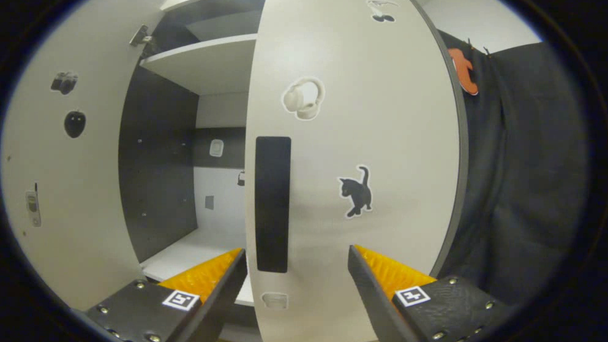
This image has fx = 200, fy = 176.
[request] How wide is the black handle near column 273, row 146, for grasping purposes? [cm] A rough figure will do. Just the number.
[reply] 3
